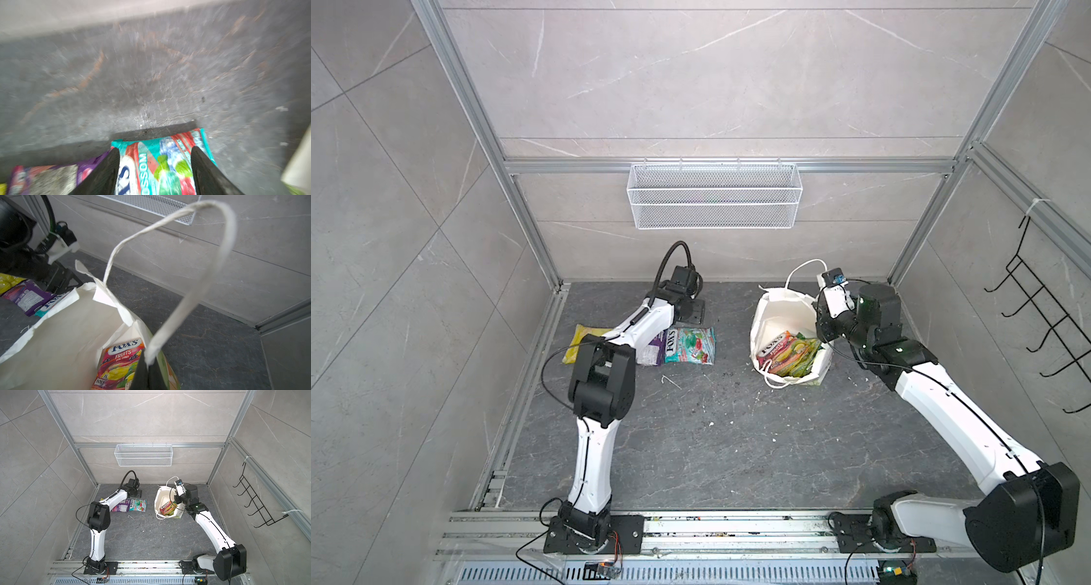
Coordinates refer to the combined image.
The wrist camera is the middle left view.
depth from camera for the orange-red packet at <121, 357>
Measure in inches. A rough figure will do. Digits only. 10
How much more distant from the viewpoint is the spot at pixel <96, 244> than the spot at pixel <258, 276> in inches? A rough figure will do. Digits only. 8
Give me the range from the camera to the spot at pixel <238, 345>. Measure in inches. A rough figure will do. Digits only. 16
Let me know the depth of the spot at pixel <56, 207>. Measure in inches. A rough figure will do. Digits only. 20
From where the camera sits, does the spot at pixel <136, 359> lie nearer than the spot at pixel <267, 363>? Yes
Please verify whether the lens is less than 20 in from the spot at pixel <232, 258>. Yes
